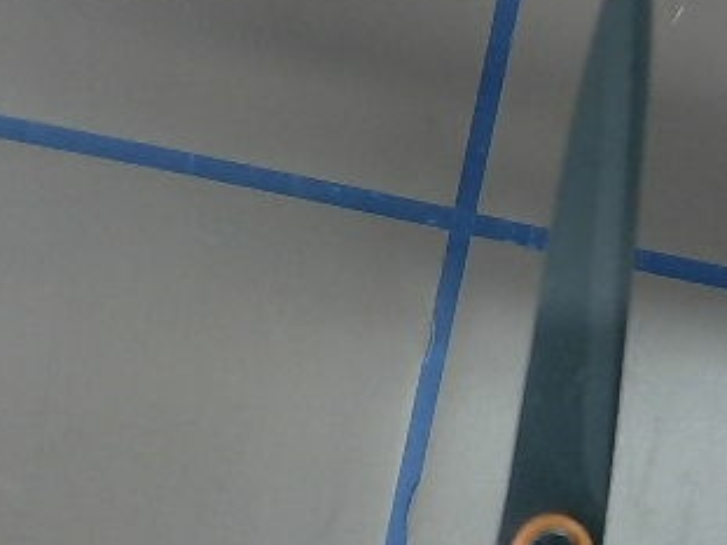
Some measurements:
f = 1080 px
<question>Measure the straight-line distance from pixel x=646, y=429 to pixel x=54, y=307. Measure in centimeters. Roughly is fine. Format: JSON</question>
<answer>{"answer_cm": 27}</answer>
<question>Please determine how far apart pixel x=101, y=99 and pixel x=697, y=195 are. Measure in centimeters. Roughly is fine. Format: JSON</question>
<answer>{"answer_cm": 26}</answer>
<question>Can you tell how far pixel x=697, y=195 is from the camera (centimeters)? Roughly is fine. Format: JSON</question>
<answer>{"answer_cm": 47}</answer>
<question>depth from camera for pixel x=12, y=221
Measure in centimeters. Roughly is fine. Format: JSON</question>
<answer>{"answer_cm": 50}</answer>
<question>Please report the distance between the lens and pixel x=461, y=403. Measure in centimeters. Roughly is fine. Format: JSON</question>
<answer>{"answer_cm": 49}</answer>
